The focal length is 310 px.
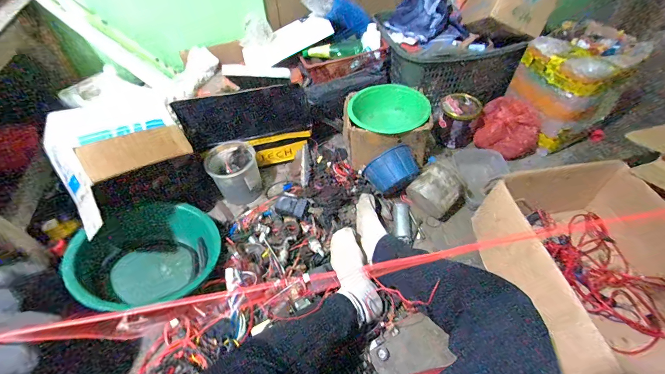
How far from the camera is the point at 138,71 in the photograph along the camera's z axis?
3.623ft

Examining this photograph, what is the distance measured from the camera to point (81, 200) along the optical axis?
0.771 metres

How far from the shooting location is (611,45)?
1046 mm

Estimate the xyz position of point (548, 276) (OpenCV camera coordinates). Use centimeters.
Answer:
(45.5, 18.9, 66.4)

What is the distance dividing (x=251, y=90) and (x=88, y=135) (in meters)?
0.495

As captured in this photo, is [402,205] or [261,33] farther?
[261,33]

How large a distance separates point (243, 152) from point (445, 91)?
77.1cm

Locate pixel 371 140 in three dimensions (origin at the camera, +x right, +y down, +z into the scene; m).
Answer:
(0.138, -0.164, 1.107)

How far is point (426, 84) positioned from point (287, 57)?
53.0 centimetres

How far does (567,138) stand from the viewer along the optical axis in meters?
1.107

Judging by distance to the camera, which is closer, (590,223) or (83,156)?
(83,156)

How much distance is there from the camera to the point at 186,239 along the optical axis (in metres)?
1.001

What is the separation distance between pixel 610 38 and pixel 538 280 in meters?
0.905

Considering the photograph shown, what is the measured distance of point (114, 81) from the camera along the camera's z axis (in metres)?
1.099

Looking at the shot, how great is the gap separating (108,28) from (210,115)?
0.413 metres

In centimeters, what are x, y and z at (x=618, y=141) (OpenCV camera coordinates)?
(88.9, -14.2, 97.8)

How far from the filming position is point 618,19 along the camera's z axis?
3.215ft

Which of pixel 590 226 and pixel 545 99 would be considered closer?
pixel 590 226

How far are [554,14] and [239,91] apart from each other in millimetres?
1177

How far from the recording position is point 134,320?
2.857ft

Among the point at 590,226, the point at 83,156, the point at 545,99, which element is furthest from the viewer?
the point at 545,99

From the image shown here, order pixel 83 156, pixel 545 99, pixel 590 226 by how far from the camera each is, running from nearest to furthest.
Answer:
pixel 83 156 → pixel 590 226 → pixel 545 99

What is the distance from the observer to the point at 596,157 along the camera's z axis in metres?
1.077
